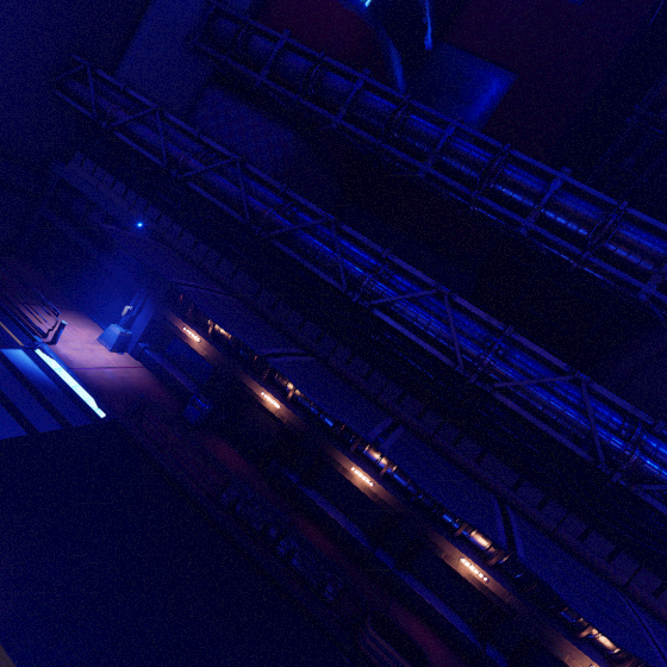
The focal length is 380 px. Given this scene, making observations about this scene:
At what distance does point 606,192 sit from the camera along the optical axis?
25974mm

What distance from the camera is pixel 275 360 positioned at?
12070 millimetres

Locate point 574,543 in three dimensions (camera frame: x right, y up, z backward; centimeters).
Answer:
(824, -718, -1241)

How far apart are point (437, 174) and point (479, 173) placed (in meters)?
1.79

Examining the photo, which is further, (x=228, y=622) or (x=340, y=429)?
(x=340, y=429)

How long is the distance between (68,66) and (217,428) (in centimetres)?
1941

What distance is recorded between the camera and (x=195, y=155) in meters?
18.0

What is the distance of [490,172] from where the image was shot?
16153 mm

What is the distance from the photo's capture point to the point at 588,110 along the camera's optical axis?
28.0m

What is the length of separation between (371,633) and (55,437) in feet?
37.5

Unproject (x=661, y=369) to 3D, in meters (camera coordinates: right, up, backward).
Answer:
(17.27, -1.94, -19.35)

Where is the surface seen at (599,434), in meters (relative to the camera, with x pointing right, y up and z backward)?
(8.18, -3.11, -11.28)

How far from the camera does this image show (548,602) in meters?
12.9

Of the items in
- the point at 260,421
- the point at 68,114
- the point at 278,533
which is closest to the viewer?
the point at 278,533

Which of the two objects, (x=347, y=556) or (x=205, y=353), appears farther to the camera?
(x=205, y=353)

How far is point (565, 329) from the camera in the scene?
32.0 metres

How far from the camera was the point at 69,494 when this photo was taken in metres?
10.7

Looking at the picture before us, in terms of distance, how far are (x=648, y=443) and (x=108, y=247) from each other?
24998 mm

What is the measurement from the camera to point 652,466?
10817 mm

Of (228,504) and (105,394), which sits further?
(105,394)

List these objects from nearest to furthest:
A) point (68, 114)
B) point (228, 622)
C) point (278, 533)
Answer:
1. point (228, 622)
2. point (278, 533)
3. point (68, 114)

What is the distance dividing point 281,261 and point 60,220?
13.3 metres

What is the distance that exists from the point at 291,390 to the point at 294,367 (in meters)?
4.11
